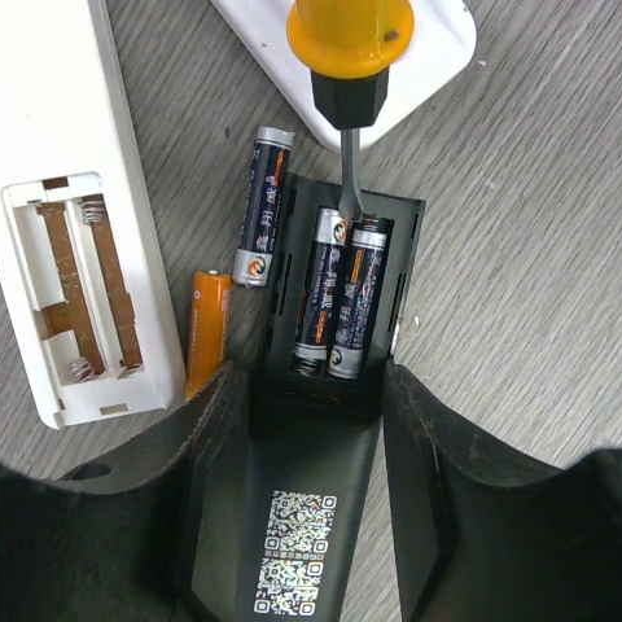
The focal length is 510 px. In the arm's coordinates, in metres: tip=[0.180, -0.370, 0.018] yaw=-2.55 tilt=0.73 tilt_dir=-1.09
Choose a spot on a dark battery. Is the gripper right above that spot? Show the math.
Dark battery: pixel (316, 314)
Going straight down, the gripper lands at: (316, 376)
Gap right in the picture ≈ -0.001 m
Gap up in the picture ≈ 0.019 m
Picture right, in the arm's axes = (cos(yaw), sin(yaw)) = (cos(-2.55), sin(-2.55)) = (-0.830, -0.558)
Picture up, in the arm's axes = (-sin(yaw), cos(yaw)) = (0.558, -0.830)
Move = gap right × picture right + gap up × picture up = -0.001 × (-0.830, -0.558) + 0.019 × (0.558, -0.830) = (0.011, -0.015) m
Goal = tip + move = (0.180, -0.370) + (0.011, -0.015) = (0.191, -0.385) m
Length of the move = √(0.011² + (-0.015)²) = 0.019 m
Lined up (within 0.02 m)? 0.019 < 0.02, so yes
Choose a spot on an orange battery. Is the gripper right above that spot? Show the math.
Orange battery: pixel (210, 303)
Going straight down, the gripper lands at: (316, 376)
Gap right in the picture ≈ -0.030 m
Gap up in the picture ≈ 0.021 m
Picture right, in the arm's axes = (cos(yaw), sin(yaw)) = (cos(-2.55), sin(-2.55)) = (-0.830, -0.558)
Picture up, in the arm's axes = (-sin(yaw), cos(yaw)) = (0.558, -0.830)
Move = gap right × picture right + gap up × picture up = -0.030 × (-0.830, -0.558) + 0.021 × (0.558, -0.830) = (0.037, -0.001) m
Goal = tip + move = (0.180, -0.370) + (0.037, -0.001) = (0.217, -0.371) m
Length of the move = √(0.037² + (-0.001)²) = 0.037 m
Lined up (within 0.02 m)? 0.037 ≥ 0.02, so no
